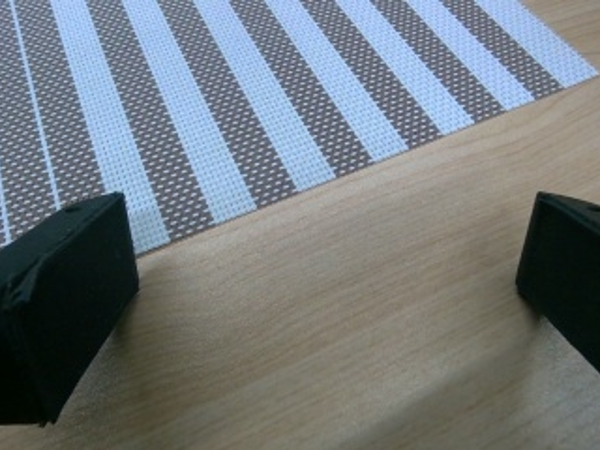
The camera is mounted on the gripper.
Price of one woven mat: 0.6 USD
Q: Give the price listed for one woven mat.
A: One woven mat is listed at 0.6 USD.
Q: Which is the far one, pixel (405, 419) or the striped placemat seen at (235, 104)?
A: the striped placemat seen at (235, 104)
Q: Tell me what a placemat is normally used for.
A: It is used to protect a table under plates and cutlery during a meal.
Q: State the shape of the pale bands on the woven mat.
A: Long, straight strips
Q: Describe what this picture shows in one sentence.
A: A woven mat with dark and pale stripes lies on a light wood-grain surface, with two black gripper fingers at the left and right edges.
